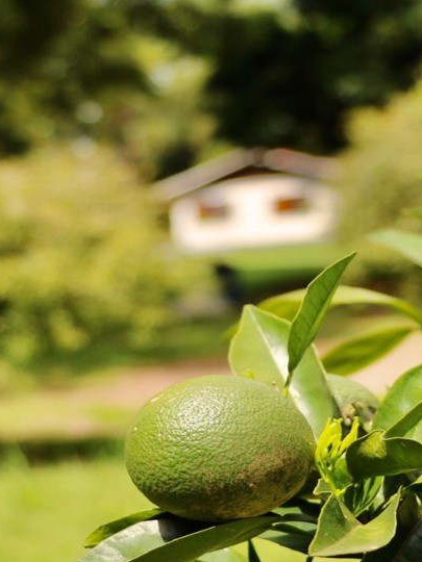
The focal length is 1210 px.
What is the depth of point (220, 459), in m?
0.71
